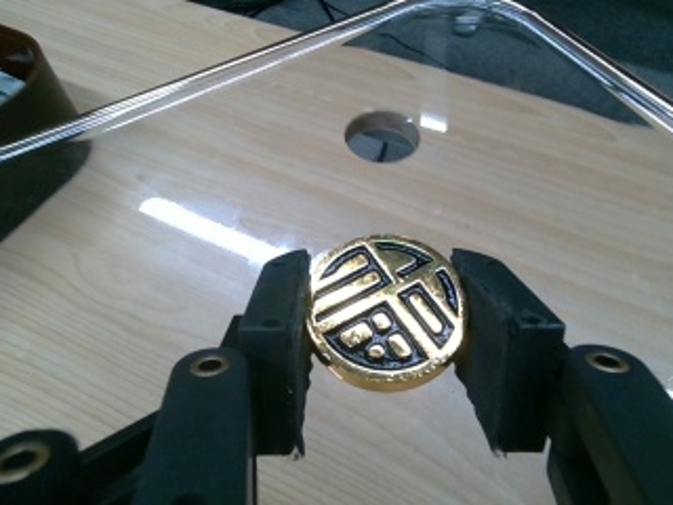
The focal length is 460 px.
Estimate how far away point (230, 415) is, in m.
0.057
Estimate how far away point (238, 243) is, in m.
0.259
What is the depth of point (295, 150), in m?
0.299
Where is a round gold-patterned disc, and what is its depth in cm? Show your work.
Position in the image: (385, 316)
Opposite edges: (310, 313), (463, 313)
Size in the image = 463 − 310 = 153 px
Physical size ≈ 2.8 cm
Distance = focal length × physical size ÷ size in the image = 460 × 2.8 ÷ 153 = 8.4 cm
